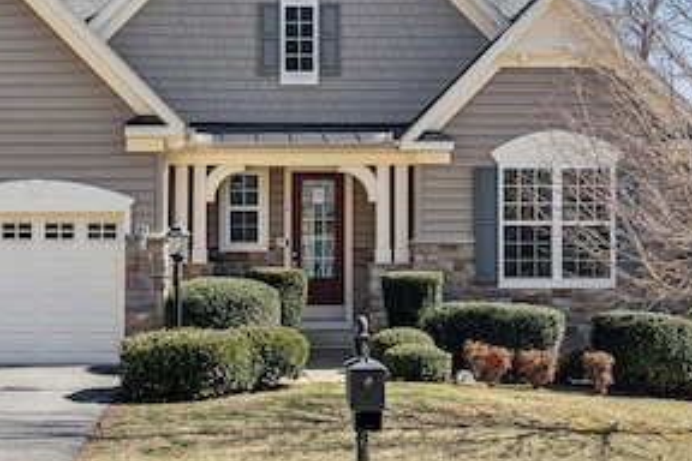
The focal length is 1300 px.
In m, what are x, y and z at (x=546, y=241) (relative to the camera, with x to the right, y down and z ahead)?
(2.90, 0.15, 19.21)

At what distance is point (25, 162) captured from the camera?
17.4 m

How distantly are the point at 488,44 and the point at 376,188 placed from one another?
2.95m

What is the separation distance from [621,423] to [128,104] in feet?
25.4

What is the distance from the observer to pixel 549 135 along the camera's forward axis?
62.1 feet

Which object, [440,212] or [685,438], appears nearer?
[685,438]

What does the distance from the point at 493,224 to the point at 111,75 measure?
589 centimetres

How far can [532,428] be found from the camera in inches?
510

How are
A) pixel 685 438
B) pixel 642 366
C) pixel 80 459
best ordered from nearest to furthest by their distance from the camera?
pixel 80 459, pixel 685 438, pixel 642 366

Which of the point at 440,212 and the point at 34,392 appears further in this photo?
the point at 440,212

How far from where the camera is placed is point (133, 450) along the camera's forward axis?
11316 millimetres

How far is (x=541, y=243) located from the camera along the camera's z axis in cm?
1920

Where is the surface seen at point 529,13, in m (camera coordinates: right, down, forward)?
(2.60, -3.08, 18.49)

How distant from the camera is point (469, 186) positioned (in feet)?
62.4

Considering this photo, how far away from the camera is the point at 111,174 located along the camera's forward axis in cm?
1754

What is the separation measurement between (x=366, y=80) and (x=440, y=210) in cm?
241

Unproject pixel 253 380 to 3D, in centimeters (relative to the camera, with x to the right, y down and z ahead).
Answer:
(-101, 163, 1430)

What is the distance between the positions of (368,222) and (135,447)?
9.18m

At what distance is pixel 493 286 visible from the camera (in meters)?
19.0

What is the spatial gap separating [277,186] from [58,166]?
12.5 feet

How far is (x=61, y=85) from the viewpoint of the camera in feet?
57.2

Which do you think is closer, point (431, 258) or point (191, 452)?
point (191, 452)

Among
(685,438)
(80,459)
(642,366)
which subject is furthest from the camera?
(642,366)
